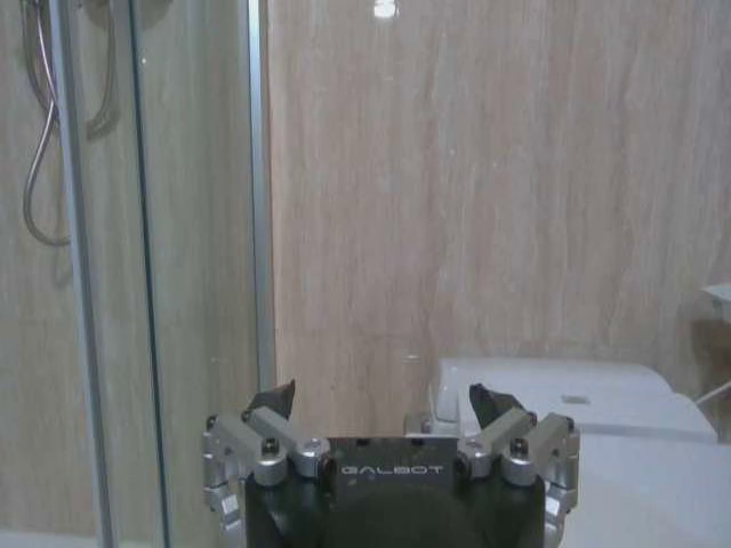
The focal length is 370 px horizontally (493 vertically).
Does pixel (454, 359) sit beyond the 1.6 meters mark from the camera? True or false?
False

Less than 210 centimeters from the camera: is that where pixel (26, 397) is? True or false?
True

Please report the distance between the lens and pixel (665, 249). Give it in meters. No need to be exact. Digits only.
0.80

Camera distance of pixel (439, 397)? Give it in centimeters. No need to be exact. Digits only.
70

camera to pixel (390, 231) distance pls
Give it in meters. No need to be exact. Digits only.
0.84

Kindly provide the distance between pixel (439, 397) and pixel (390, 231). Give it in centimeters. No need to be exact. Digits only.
30

